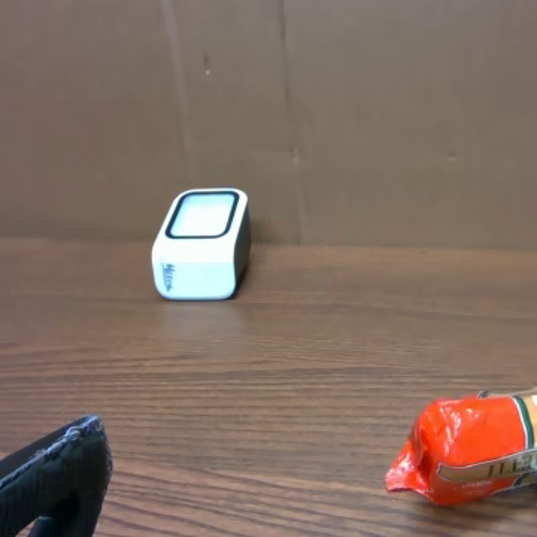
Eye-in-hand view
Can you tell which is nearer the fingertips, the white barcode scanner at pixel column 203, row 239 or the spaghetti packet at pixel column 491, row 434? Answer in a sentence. That's the spaghetti packet.
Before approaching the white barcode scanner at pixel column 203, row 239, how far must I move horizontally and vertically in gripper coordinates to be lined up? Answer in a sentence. Shift 14.8 cm left and 11.6 cm down.
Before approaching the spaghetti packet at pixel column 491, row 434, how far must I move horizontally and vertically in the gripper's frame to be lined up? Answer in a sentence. The gripper should go 8.1 cm right and 12.0 cm down.
